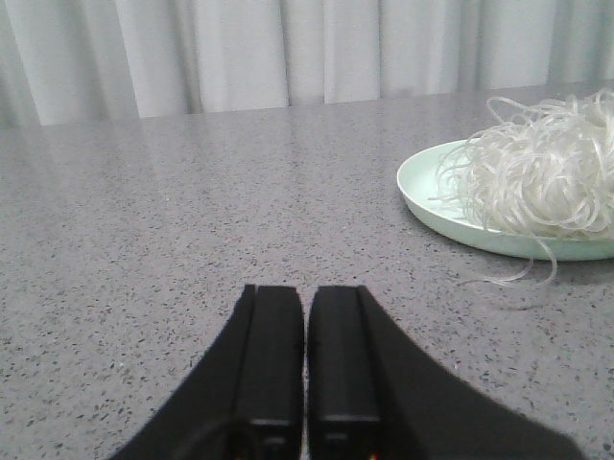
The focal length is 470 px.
table pixel: x=403, y=316
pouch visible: False.
plate in frame: True.
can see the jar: False.
lens-to-pixel x=444, y=26 distance: 64.8 cm.
